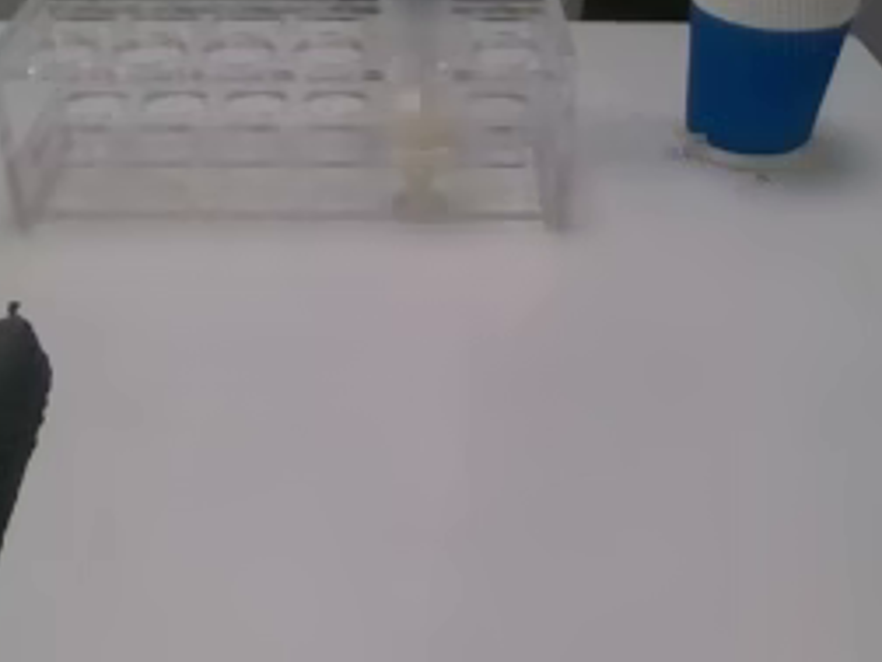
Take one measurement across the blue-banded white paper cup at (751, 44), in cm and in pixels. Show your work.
True size: about 6.5 cm
Edges: (692, 43), (842, 47)
Size in pixels = sqrt((842 - 692)^2 + (47 - 43)^2) = 150 px
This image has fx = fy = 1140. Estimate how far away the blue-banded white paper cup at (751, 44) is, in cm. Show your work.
Distance = focal length * true size / size in pixels = 1140 * 6.5 / 150 = 49.4 cm
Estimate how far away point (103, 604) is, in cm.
32.8
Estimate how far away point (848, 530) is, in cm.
34.7
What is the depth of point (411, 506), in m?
0.36
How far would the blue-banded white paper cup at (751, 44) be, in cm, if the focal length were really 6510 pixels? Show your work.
Distance = focal length * true size / size in pixels = 6510 * 6.5 / 150 = 282.1 cm
